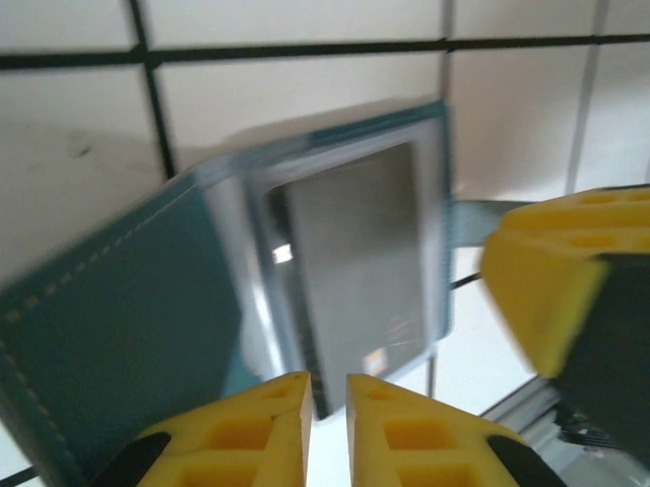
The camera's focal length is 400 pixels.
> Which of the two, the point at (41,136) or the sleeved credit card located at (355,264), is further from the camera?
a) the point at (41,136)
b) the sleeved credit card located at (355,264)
b)
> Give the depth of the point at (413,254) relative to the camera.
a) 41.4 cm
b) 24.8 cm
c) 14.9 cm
c)
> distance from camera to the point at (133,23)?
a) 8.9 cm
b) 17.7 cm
a)
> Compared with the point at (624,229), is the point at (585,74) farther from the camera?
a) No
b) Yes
b)
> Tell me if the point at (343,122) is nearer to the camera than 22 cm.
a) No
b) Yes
b)
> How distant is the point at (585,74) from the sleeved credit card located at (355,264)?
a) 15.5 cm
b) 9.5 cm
a)
